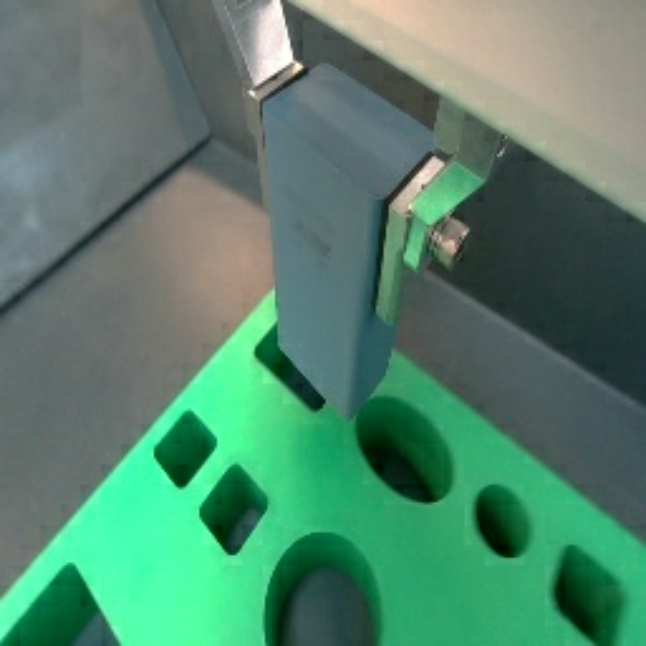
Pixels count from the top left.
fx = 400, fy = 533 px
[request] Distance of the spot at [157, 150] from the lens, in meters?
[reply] 0.408 meters.
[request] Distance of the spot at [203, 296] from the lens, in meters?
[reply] 0.328 meters.
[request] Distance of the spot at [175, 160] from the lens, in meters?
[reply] 0.417 meters.
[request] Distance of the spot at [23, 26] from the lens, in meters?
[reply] 0.353 meters.
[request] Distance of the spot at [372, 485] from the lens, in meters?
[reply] 0.197 meters.
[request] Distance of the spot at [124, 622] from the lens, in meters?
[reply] 0.172 meters.
